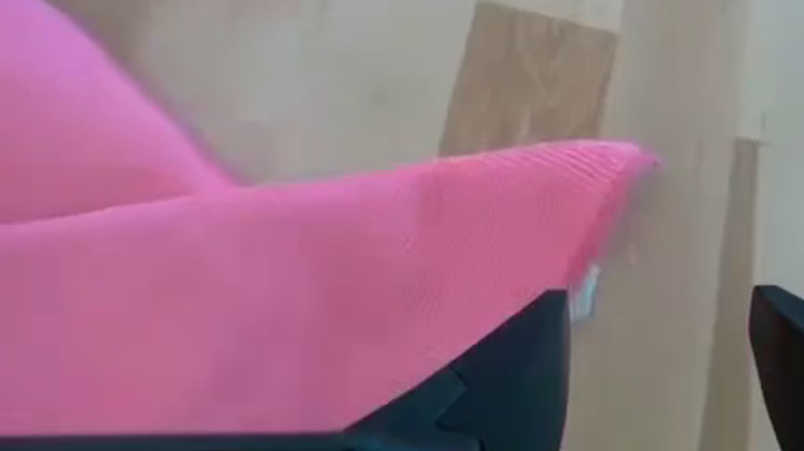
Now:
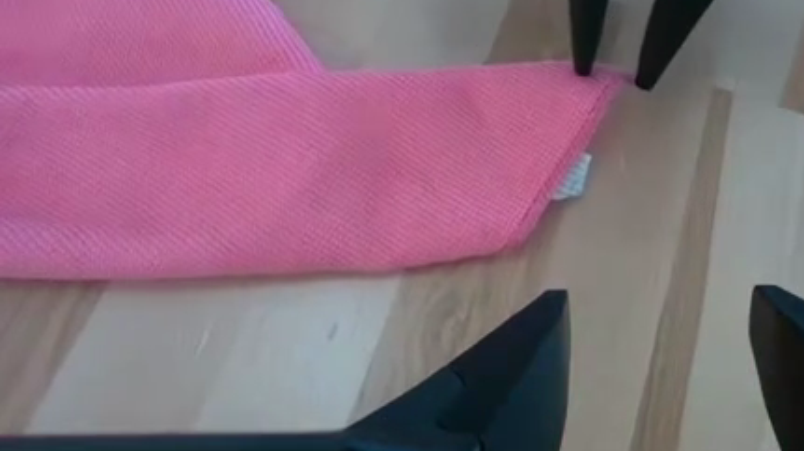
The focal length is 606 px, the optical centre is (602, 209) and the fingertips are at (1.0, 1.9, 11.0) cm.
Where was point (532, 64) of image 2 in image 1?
[519, 149]
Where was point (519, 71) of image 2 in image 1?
[504, 160]
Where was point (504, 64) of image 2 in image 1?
[481, 153]
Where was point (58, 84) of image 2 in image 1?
out of view
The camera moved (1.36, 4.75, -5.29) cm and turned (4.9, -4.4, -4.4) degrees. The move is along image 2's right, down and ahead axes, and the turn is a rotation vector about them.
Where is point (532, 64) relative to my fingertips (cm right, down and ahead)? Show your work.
Same point in image 1: (519, 149)
Lens distortion: small
Corrected for the turn = (519, 149) rotated by (-4.9, 4.4, 4.4) degrees = (569, 197)
Shift in y = 197 - 64 = 133 px
Pixels from centre = 197 - 209 = -12 px
Depth = (focal length * move down - pixels from centre * move ahead) / shift = (606 * 4.75 - (-12) * (-5.29)) / 133 = (2878.5 - 63.48) / 133 = 2815.02 / 133 = 21.2 cm
Right of the camera = (x - centre x) * depth / focal length = (532 - 602) * 21.2 / 606 = -2.4 cm
Down from the camera = (y - centre y) * depth / focal length = (64 - 209) * 21.2 / 606 = -5.1 cm
Offset = (right, down, depth) - fingertips = (-2.4, -5.1, 21.2) - (1.0, 1.9, 11.0) = (-3.4, -7.0, 10.2) cm
Is that point where the fingertips would close? no
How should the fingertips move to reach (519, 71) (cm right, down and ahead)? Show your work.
Same point in image 1: (504, 160)
Lens distortion: small
Corrected for the turn = (504, 160) rotated by (-4.9, 4.4, 4.4) degrees = (554, 207)
Shift in y = 207 - 71 = 136 px
Pixels from centre = 207 - 209 = -2 px
Depth = (focal length * move down - pixels from centre * move ahead) / shift = (606 * 4.75 - (-2) * (-5.29)) / 136 = (2878.5 - 10.58) / 136 = 2867.92 / 136 = 21.1 cm
Right of the camera = (x - centre x) * depth / focal length = (519 - 602) * 21.1 / 606 = -2.9 cm
Down from the camera = (y - centre y) * depth / focal length = (71 - 209) * 21.1 / 606 = -4.8 cm
Offset = (right, down, depth) - fingertips = (-2.9, -4.8, 21.1) - (1.0, 1.9, 11.0) = (-3.9, -6.7, 10.1) cm
Is that point where the fingertips would close? no
